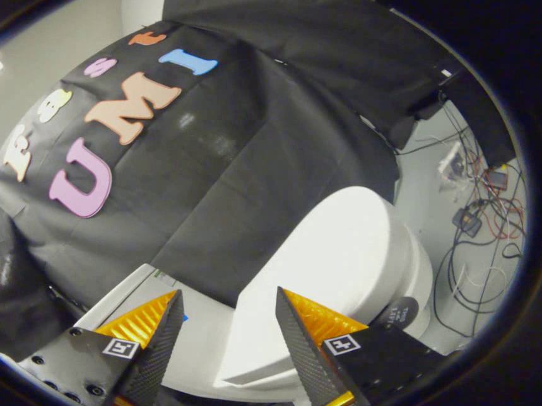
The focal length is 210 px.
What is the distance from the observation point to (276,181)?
0.742 metres

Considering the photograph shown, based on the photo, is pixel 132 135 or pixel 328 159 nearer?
pixel 132 135

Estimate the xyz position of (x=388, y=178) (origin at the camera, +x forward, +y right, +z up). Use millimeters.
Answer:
(811, 532, 131)

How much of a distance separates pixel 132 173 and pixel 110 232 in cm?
27.0

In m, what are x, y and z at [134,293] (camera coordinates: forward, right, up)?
(0.293, -0.251, -0.198)

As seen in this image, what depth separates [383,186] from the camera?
0.795m

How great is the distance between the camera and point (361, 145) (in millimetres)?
823

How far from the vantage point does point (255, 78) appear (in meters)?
0.779

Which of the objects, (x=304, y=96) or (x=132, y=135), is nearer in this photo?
(x=132, y=135)

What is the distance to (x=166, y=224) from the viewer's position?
62.9 cm

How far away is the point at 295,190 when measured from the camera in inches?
29.93

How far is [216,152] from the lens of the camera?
69.3 centimetres

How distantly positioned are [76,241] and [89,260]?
0.105 meters

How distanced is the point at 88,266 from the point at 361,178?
1180mm

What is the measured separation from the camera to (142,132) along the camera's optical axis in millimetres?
616

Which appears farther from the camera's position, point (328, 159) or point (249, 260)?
point (328, 159)

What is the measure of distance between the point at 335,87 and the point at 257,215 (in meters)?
0.810
